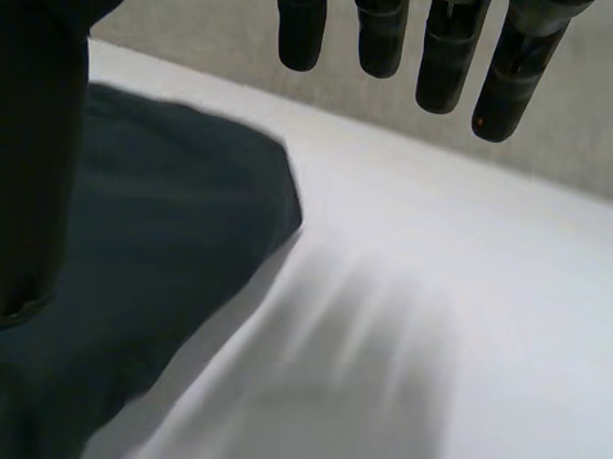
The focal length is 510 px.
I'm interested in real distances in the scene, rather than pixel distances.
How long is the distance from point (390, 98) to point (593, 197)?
0.890 ft

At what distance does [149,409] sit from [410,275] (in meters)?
0.194

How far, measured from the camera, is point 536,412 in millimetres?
239

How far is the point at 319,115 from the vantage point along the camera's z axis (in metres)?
0.667

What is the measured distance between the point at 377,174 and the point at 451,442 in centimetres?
32.5

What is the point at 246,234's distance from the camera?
266mm

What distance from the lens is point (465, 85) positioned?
0.624m

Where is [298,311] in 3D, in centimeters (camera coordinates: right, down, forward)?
(-0.4, 4.3, 26.5)

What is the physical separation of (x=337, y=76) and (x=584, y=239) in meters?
0.362

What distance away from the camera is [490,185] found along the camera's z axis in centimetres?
55.7

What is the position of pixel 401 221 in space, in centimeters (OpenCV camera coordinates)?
(7.5, -0.6, 40.5)

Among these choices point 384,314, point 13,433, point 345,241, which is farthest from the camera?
point 345,241

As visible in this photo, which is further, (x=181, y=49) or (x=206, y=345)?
(x=181, y=49)

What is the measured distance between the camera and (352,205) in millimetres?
412

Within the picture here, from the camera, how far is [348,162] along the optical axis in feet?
1.675

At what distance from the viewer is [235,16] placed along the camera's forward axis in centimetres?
69.3

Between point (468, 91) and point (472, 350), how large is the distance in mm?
436

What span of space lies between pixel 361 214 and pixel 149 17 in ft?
1.720

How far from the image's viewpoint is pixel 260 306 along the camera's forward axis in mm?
262

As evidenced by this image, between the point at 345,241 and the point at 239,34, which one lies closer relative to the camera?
the point at 345,241

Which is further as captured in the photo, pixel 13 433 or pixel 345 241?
pixel 345 241

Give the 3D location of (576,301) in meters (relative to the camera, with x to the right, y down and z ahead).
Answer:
(0.185, 0.050, 0.353)

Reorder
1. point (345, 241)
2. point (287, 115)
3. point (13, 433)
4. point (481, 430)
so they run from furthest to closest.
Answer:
point (287, 115) → point (345, 241) → point (481, 430) → point (13, 433)
